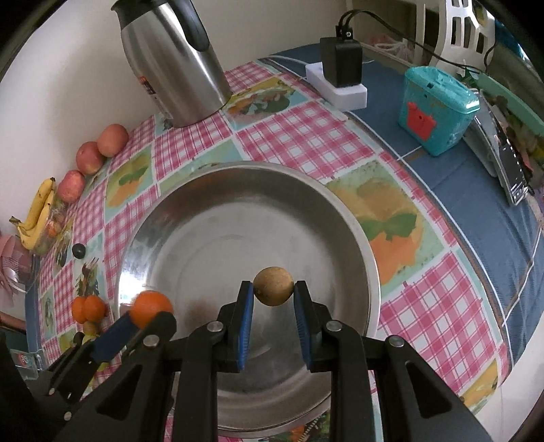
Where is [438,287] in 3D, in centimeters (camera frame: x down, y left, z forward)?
(4.6, -14.2, 13.1)

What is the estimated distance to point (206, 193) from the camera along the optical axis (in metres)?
0.20

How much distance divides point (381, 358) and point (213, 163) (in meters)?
0.25

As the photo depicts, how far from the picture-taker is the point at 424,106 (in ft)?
0.47

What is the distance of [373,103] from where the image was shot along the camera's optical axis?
0.737 feet

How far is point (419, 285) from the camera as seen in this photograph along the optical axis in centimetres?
13.8

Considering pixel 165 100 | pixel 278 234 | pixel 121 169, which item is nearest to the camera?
pixel 278 234

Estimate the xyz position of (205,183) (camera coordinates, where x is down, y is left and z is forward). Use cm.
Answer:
(-4.9, 6.4, 19.3)

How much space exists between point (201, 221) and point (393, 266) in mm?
185

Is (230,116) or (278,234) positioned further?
(230,116)

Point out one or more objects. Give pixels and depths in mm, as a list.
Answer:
- orange (151, 308): 137 mm
- power strip (340, 92): 207 mm
- small round brown fruit (274, 286): 117 mm
- steel pan (339, 238): 149 mm

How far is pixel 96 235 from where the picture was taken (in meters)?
0.25

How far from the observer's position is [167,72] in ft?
0.65

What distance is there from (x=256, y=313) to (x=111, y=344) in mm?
122

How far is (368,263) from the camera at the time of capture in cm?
12.6

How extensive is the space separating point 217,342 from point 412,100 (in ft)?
0.88

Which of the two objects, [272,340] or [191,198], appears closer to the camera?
[272,340]

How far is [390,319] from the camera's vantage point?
0.14 m
